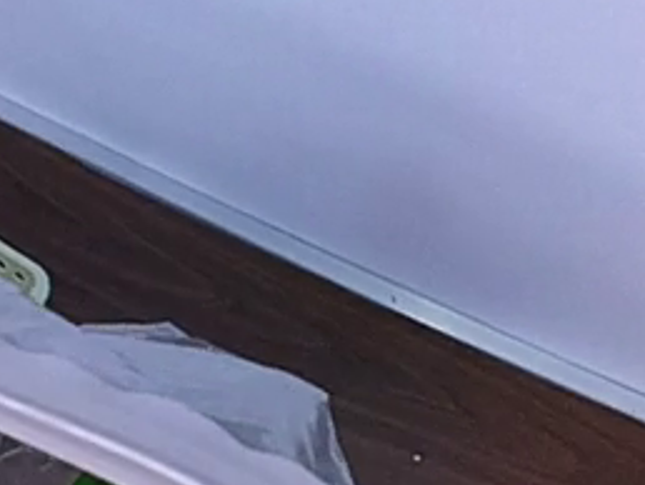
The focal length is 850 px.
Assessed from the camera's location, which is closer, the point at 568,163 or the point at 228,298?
the point at 568,163

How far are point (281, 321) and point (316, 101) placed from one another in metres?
0.150

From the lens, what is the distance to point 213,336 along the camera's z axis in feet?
1.839

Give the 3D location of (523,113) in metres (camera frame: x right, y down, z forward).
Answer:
(0.118, -0.075, 0.486)

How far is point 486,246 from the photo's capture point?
56.9cm

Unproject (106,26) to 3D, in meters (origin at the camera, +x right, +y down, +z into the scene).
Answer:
(-0.153, -0.151, 0.572)

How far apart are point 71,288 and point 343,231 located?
0.197 meters

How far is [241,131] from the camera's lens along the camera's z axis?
0.588m

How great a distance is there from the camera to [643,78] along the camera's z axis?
0.438 m

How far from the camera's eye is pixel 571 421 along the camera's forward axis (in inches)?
22.38

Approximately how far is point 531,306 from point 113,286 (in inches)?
11.46

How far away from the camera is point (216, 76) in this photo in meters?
0.561

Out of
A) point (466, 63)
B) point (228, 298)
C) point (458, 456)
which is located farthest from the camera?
point (228, 298)

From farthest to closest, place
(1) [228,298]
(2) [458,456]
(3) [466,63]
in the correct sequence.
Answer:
(1) [228,298] → (2) [458,456] → (3) [466,63]

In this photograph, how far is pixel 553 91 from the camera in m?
0.466

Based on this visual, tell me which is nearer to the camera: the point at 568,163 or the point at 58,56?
the point at 568,163

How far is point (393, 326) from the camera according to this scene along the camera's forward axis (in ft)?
1.940

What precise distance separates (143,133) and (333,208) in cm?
15.7

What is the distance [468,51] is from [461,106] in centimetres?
4.0

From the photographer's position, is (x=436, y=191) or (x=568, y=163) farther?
(x=436, y=191)

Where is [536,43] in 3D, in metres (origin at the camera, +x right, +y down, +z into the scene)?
(0.119, -0.110, 0.452)

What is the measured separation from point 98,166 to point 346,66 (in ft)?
0.743

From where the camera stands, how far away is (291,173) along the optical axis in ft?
1.956
